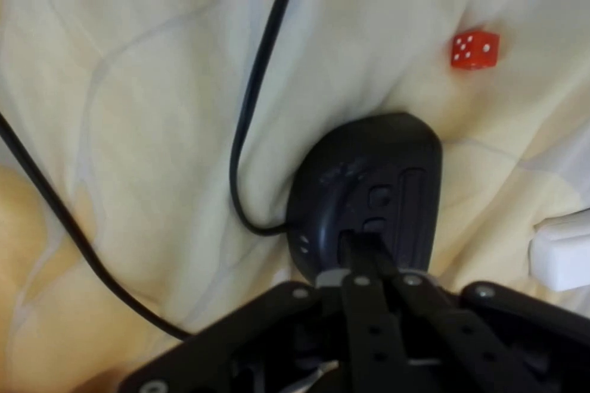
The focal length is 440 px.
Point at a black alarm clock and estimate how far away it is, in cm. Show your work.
Location: (319, 184)
Opposite edges: (288, 202), (440, 189)
Span in pixels = sqrt((440 - 288)^2 + (202 - 189)^2) = 153 px
Actual span ≈ 7.0 cm
Depth = focal length * actual span / span in pixels = 440 * 7.0 / 153 = 20.1 cm
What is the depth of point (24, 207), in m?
0.188
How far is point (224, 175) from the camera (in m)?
0.202
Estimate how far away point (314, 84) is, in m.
0.193
